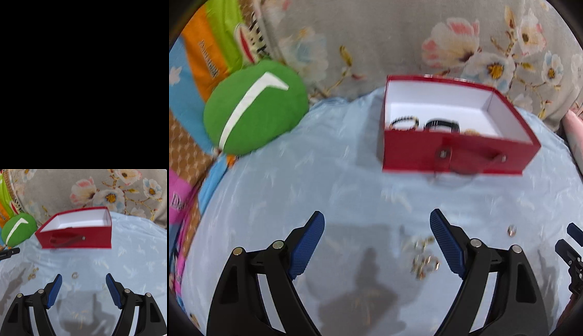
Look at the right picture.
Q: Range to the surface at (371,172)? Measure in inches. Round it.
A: It's roughly 11 inches from the lens.
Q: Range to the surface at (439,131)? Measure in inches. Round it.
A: It's roughly 8 inches from the lens.
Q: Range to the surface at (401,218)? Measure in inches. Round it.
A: It's roughly 9 inches from the lens.
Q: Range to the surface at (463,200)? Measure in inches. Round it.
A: It's roughly 9 inches from the lens.
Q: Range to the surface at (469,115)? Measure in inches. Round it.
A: It's roughly 15 inches from the lens.
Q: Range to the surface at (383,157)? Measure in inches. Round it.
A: It's roughly 12 inches from the lens.
